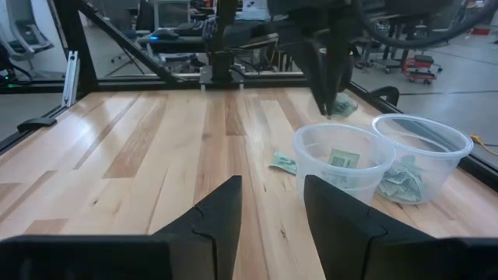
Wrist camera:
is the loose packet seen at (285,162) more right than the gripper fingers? yes
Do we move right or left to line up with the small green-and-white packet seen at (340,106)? Right, as far as I can tell.
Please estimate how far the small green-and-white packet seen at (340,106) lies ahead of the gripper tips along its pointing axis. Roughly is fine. The small green-and-white packet seen at (340,106): 145 mm.
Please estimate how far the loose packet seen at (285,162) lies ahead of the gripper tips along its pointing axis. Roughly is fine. 263 mm in the pointing direction.
